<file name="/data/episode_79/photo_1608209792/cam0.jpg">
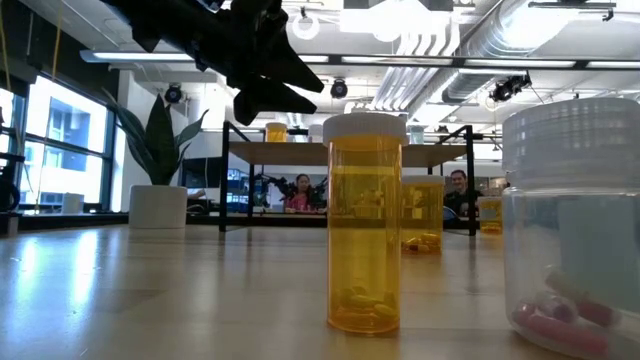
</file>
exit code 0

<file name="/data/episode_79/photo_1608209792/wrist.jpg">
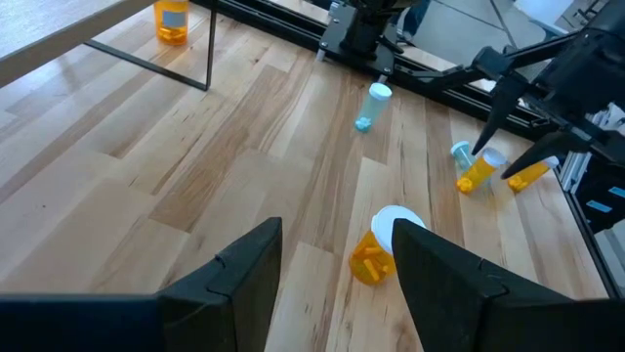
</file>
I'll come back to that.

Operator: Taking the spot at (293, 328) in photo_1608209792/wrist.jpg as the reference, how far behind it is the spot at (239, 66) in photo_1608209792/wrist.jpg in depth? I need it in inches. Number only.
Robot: 7.6
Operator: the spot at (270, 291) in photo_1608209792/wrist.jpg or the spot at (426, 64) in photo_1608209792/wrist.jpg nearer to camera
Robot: spot at (270, 291) in photo_1608209792/wrist.jpg
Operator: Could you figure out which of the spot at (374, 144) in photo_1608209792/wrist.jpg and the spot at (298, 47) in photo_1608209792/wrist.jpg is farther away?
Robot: spot at (298, 47) in photo_1608209792/wrist.jpg
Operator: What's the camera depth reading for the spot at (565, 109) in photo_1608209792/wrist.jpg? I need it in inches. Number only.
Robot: 13.0
